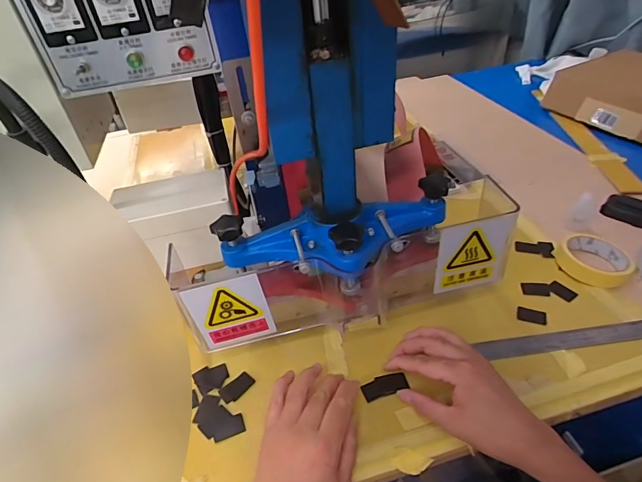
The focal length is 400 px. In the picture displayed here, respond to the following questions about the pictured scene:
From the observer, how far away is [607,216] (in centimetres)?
68.0

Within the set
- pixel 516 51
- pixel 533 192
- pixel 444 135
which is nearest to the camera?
pixel 533 192

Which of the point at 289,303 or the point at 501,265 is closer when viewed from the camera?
the point at 501,265

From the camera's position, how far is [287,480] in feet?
1.197

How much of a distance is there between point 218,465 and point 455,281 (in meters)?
0.334

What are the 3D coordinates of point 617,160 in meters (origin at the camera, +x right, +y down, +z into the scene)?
(0.590, -0.160, 0.798)

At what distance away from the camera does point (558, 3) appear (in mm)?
1163

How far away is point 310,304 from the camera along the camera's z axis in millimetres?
532

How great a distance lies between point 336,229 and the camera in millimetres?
412

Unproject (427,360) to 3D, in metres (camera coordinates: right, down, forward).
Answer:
(0.116, 0.130, 0.436)

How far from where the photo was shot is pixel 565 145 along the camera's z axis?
0.885m

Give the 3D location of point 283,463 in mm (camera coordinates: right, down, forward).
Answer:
(-35, 208, 374)

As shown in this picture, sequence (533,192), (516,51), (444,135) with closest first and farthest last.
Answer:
(533,192)
(444,135)
(516,51)

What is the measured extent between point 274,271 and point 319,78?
0.230 metres

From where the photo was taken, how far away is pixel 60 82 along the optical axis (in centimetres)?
49.0

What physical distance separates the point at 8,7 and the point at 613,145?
3.482 feet

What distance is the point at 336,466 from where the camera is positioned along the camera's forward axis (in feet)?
1.195

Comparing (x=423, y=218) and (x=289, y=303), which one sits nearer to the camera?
(x=423, y=218)

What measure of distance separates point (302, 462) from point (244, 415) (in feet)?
0.398

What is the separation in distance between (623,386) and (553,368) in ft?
0.239

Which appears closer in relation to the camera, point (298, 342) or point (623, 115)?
point (298, 342)

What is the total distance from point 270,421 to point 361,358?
0.154 m

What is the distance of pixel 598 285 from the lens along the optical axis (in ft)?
1.807
